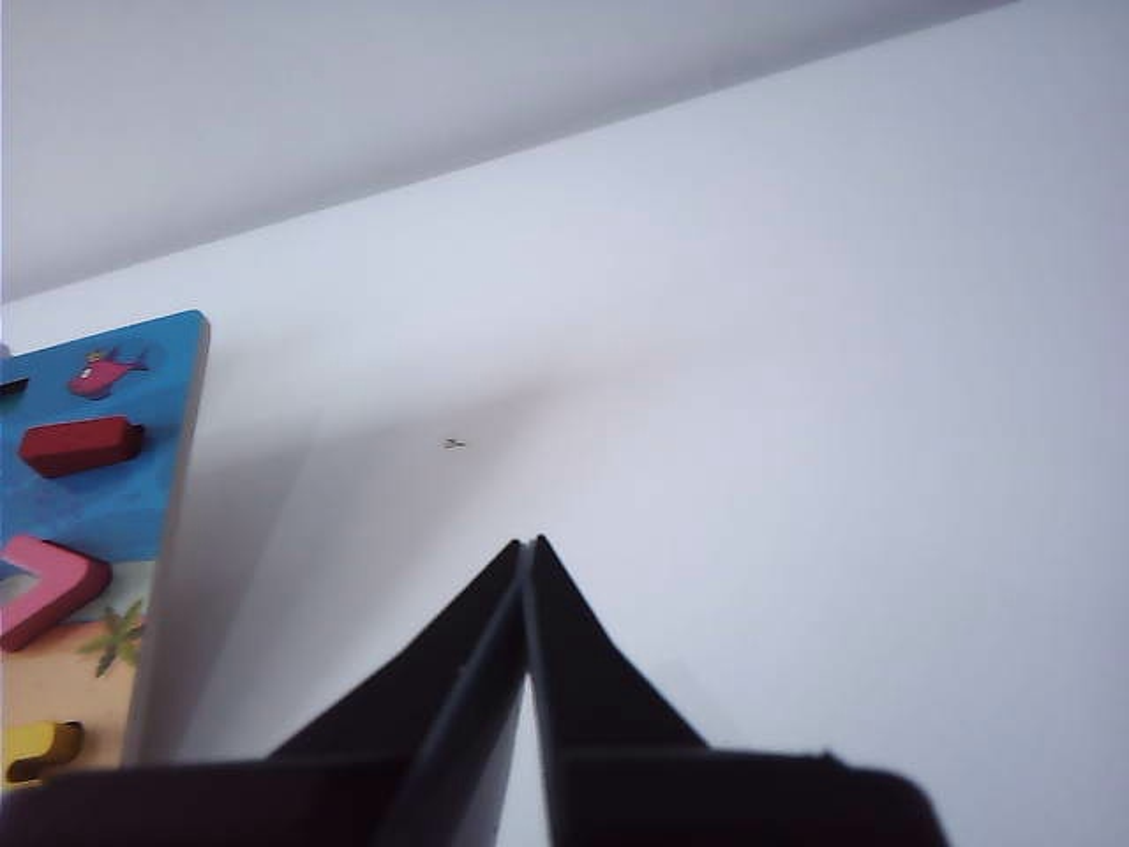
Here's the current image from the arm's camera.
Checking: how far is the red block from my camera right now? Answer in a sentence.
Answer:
The image puts the red block at a depth of 0.257 m.
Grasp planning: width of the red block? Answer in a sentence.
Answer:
Measured across, the red block comes to 0.016 m.
